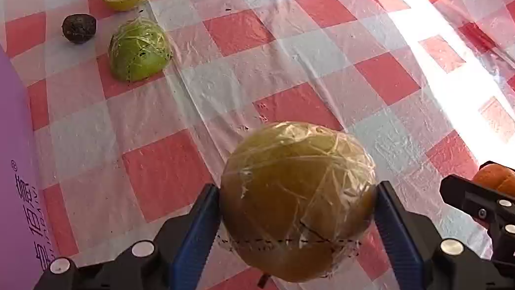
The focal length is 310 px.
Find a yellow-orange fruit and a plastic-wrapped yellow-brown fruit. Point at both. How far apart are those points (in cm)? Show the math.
Yellow-orange fruit: at (496, 177), depth ≈ 14.8 cm
Plastic-wrapped yellow-brown fruit: at (298, 195), depth ≈ 9.4 cm
Offset in the image plane ≈ 11.5 cm
Depth offset = 14.8 − 9.4 = 5.4 cm
Total distance = √(offset in the image plane² + depth offset²) = √(11.5² + 5.4²) = 12.7 cm
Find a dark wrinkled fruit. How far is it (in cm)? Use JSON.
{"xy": [78, 27], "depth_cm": 22.0}
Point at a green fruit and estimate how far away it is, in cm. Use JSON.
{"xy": [139, 50], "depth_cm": 21.9}
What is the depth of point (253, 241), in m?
0.095
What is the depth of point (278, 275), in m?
0.097
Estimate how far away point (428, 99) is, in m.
0.298
